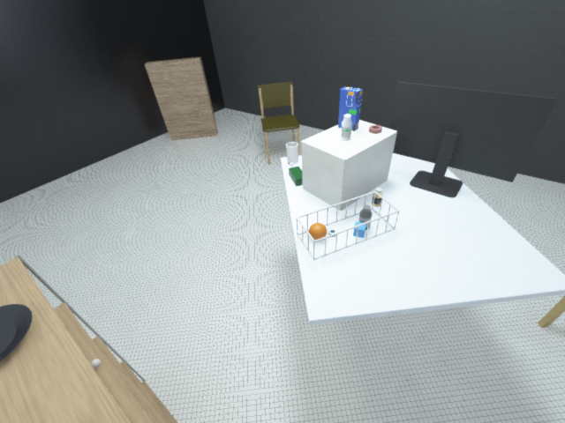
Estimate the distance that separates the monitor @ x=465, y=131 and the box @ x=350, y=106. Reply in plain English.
The real-world distance between the monitor @ x=465, y=131 and the box @ x=350, y=106 is approximately 51 centimetres.

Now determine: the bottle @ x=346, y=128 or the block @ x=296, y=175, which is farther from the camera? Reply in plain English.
Of the bottle @ x=346, y=128 and the block @ x=296, y=175, the more distant from the viewpoint is the block.

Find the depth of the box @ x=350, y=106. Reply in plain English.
From the lens, the box @ x=350, y=106 is about 127 centimetres away.

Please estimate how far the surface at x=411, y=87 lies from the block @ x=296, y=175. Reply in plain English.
The direct distance between the surface at x=411, y=87 and the block @ x=296, y=175 works out to 67 centimetres.

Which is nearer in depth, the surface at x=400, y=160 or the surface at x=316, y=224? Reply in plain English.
Depth-wise, of the surface at x=400, y=160 and the surface at x=316, y=224, the nearer is the surface at x=316, y=224.

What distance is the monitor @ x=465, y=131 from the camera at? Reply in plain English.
The z-distance from the camera to the monitor @ x=465, y=131 is 119 centimetres.

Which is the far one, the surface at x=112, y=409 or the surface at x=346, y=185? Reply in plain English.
Of the surface at x=112, y=409 and the surface at x=346, y=185, the camera is farther from the surface at x=346, y=185.

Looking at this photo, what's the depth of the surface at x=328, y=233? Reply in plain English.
The surface at x=328, y=233 sits 117 centimetres from the camera.

